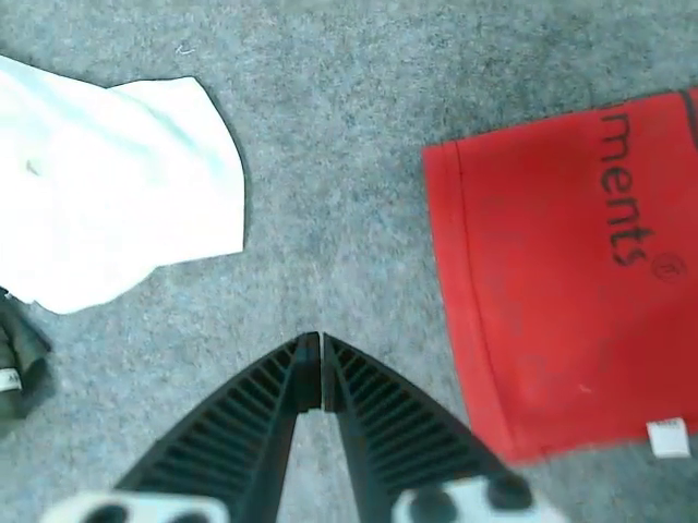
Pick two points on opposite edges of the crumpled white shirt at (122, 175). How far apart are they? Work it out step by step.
True size ≈ 11.0 cm
Edge pixels: (122, 85), (122, 293)
Size in the image = 293 - 85 = 208 px
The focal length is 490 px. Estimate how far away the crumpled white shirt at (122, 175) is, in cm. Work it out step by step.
Depth = focal length × true size / size in the image = 490 × 11.0 / 208 = 25.9 cm
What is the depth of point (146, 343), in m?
0.27
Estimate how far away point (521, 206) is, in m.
0.23
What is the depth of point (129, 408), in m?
0.27
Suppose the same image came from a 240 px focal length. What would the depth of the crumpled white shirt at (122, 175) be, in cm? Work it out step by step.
Depth = focal length × true size / size in the image = 240 × 11.0 / 208 = 12.7 cm
